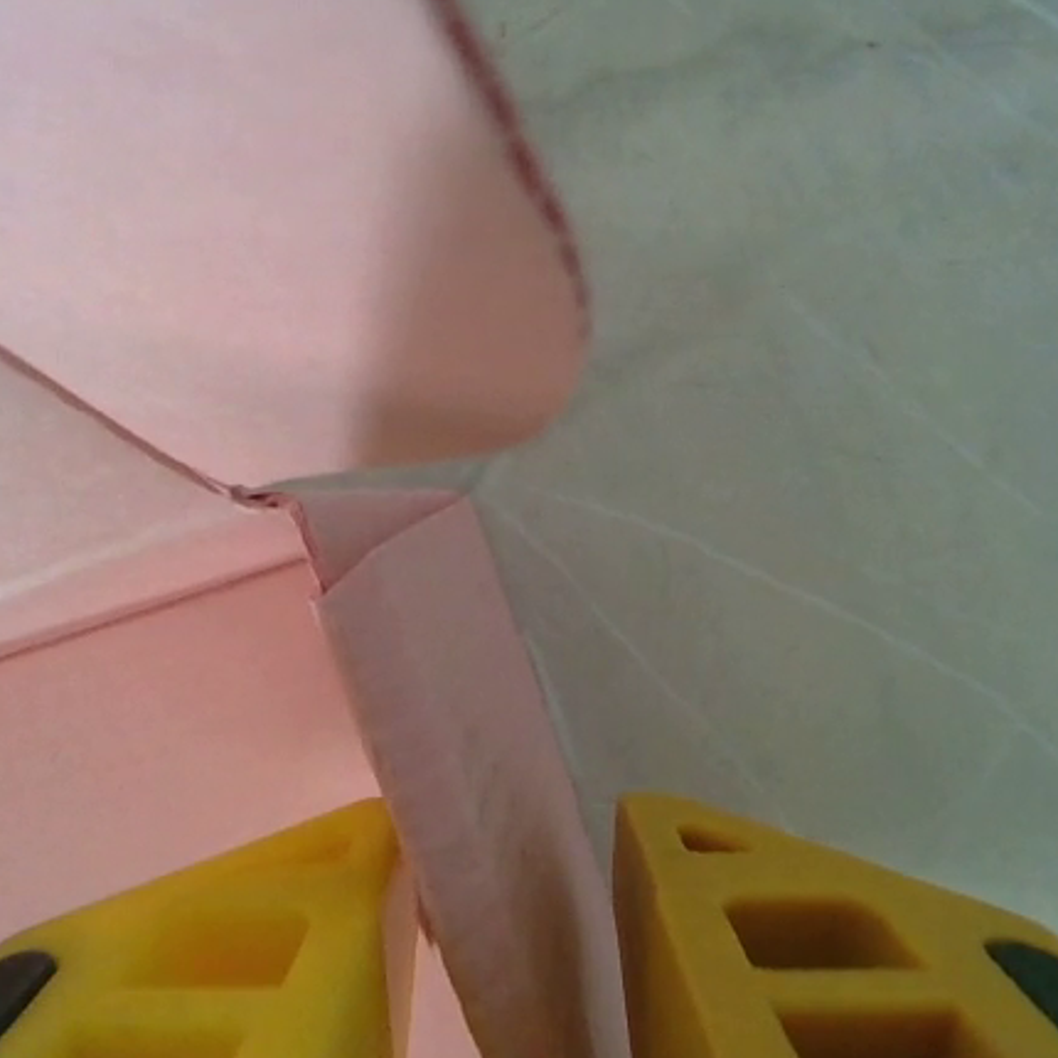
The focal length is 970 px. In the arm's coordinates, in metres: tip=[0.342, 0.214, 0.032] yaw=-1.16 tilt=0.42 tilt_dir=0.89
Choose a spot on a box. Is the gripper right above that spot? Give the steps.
Box: pixel (141, 210)
Spot straight below the gripper: (513, 850)
Error right in the picture ≈ -0.047 m
Error up in the picture ≈ 0.065 m
Picture right, in the arm's axes = (cos(yaw), sin(yaw)) = (cos(-1.16), sin(-1.16)) = (0.399, -0.917)
Picture up, in the arm's axes = (-sin(yaw), cos(yaw)) = (0.917, 0.399)
Move = error right × picture right + error up × picture up = -0.047 × (0.399, -0.917) + 0.065 × (0.917, 0.399) = (0.041, 0.069) m
Goal = tip + move = (0.342, 0.214) + (0.041, 0.069) = (0.383, 0.283) m
Length of the move = √(0.041² + 0.069²) = 0.080 m
Lined up (within 0.02 m)? 0.080 ≥ 0.02, so no
